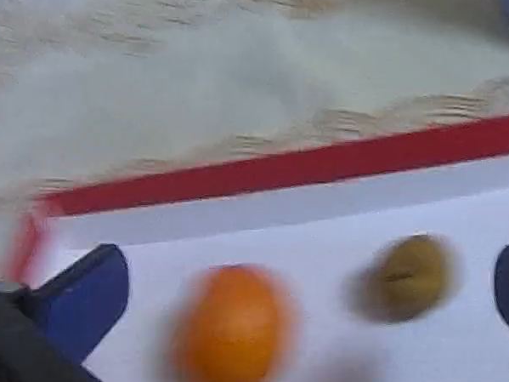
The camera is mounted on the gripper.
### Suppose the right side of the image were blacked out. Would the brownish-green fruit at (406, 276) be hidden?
Yes

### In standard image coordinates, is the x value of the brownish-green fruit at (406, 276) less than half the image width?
No

